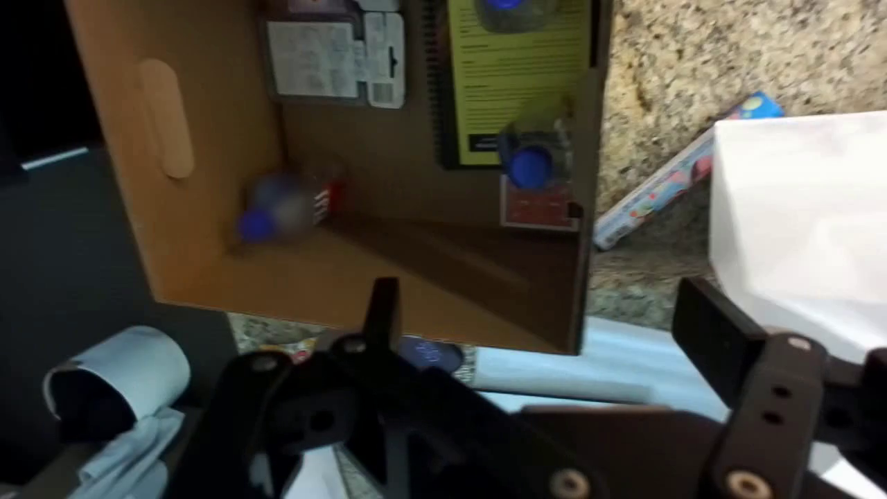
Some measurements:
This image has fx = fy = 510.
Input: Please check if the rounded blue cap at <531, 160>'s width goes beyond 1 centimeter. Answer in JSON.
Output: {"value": true}
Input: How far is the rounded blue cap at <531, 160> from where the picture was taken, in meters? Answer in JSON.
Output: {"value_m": 0.366}
